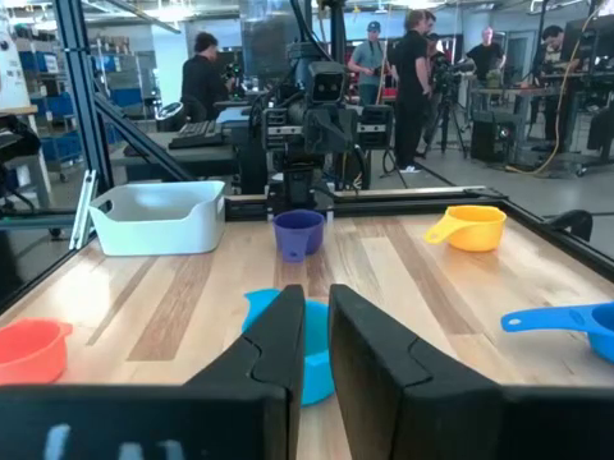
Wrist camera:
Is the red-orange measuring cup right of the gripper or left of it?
left
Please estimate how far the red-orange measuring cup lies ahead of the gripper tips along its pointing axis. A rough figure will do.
0.23 m
